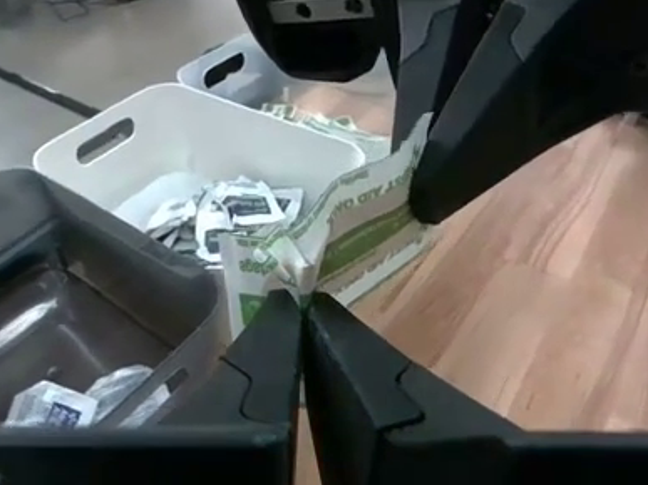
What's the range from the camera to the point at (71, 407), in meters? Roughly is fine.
Somewhere near 0.28 m.
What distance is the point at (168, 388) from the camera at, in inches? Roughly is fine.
I'd say 10 in.
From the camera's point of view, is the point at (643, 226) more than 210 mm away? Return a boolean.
true
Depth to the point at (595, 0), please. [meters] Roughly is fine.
It's 0.13 m away.
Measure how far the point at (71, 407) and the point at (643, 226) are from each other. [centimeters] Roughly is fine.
42 cm or so.
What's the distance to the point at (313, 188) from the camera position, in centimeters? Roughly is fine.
39 cm, roughly.
